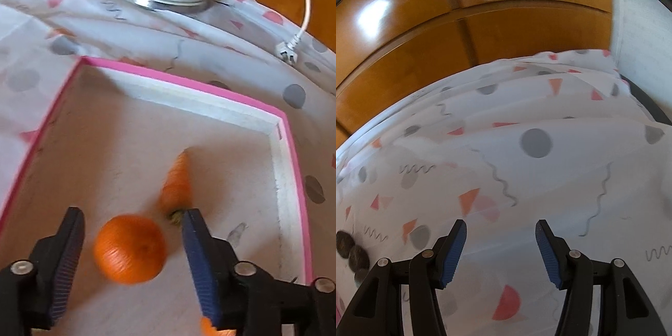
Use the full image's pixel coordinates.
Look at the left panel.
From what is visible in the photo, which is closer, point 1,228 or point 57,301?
point 57,301

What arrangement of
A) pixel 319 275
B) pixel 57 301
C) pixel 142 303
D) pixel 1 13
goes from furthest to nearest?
pixel 1 13 → pixel 319 275 → pixel 142 303 → pixel 57 301

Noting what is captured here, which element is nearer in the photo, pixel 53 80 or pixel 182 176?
pixel 182 176

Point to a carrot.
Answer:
[176,183]

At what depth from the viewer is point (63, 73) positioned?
0.232 metres

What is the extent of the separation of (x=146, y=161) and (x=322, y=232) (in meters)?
0.169

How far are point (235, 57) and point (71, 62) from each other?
0.177 metres

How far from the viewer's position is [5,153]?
0.574 feet

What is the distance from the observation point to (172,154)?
8.34 inches

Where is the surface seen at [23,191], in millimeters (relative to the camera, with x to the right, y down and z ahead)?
(-84, 15, 147)

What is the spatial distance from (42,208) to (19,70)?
143 millimetres

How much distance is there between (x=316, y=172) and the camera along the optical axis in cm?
25.4

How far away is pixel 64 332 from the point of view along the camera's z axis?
12.8cm

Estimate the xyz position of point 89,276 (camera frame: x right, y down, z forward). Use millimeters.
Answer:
(-44, 65, 150)

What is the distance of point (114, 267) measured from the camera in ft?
0.431

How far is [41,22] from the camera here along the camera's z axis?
0.839 feet

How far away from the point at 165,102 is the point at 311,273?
178 millimetres

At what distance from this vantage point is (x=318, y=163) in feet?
0.858
